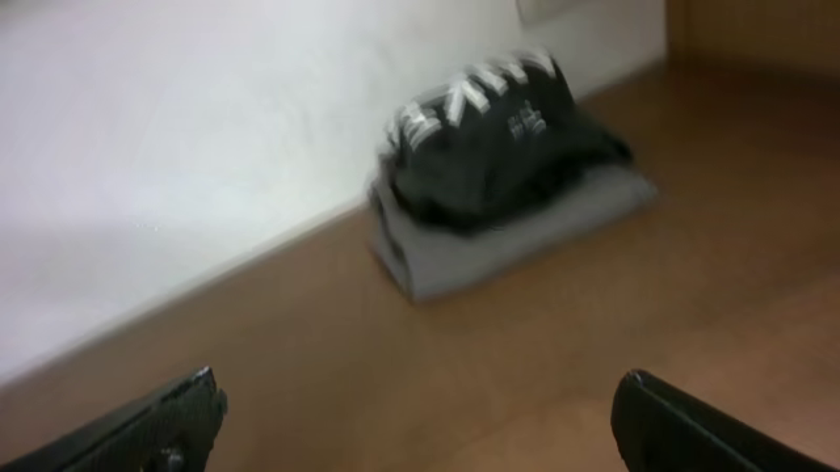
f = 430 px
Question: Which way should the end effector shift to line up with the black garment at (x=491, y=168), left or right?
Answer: Right

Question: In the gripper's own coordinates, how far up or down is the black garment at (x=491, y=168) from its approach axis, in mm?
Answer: Down: 43 millimetres

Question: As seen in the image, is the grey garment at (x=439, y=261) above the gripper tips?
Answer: Yes

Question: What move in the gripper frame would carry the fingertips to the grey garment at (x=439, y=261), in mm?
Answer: Right: 20 millimetres, then down: 124 millimetres, then forward: 293 millimetres

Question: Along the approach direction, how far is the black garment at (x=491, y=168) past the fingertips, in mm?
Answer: 334 millimetres

